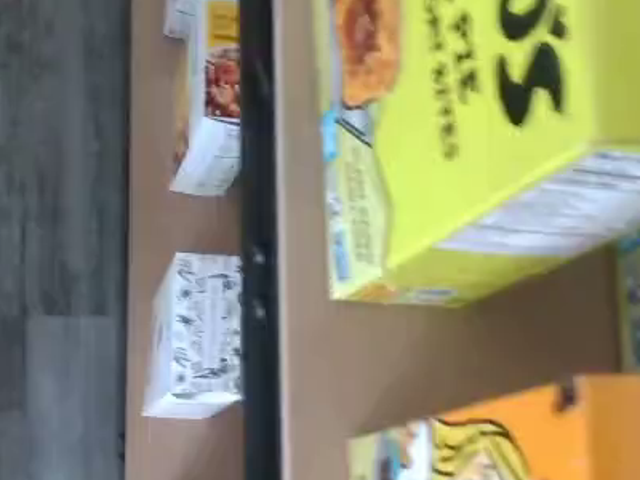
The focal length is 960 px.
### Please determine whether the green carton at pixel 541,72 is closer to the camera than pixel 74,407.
yes

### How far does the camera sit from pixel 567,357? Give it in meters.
0.354 m

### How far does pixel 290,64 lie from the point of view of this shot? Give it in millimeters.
358 mm

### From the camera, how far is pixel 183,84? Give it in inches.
37.6 in

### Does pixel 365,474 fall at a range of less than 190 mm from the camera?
no

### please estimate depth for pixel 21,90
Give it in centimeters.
109.0 cm

